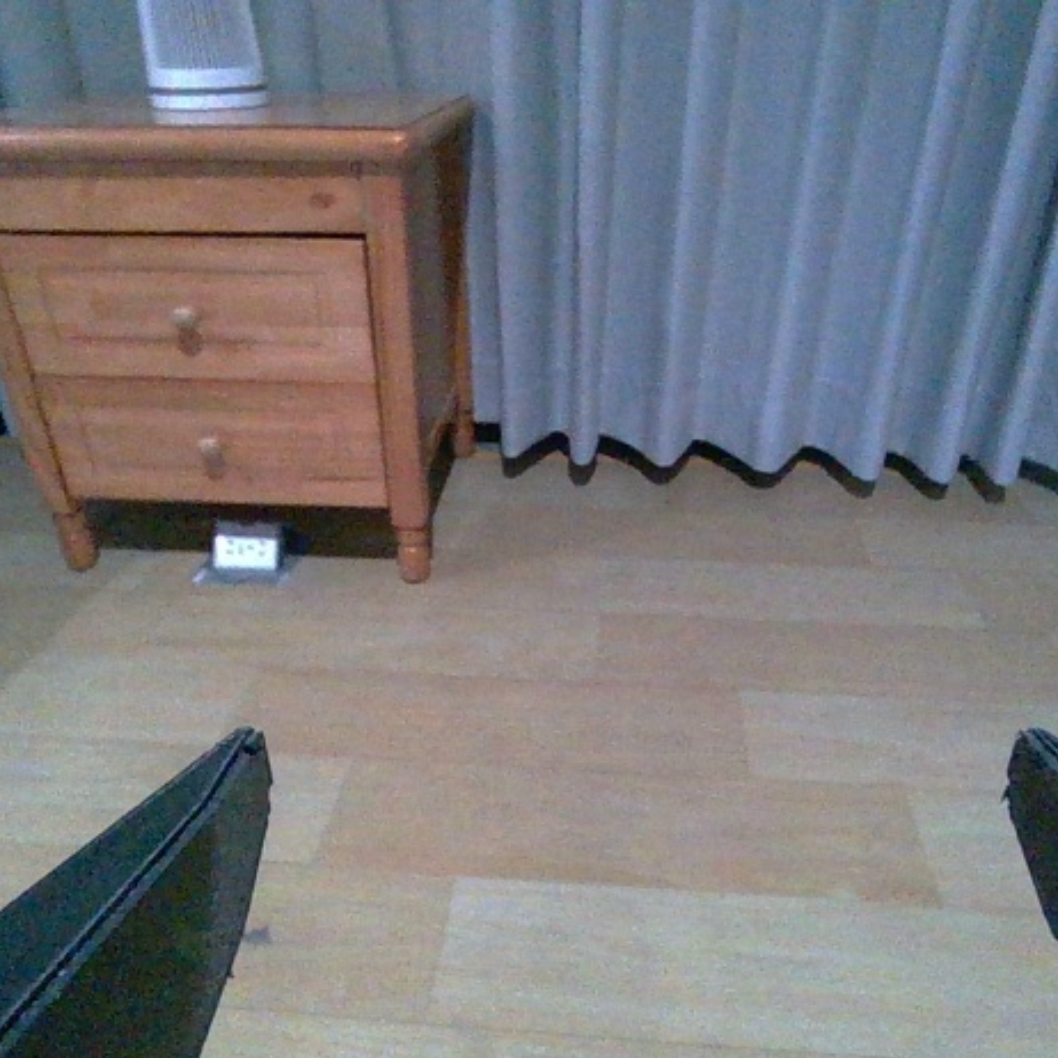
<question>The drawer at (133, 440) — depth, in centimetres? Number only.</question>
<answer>97.4</answer>
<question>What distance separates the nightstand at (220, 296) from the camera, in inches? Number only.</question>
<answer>35.0</answer>
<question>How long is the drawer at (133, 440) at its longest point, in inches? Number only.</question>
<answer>14.2</answer>
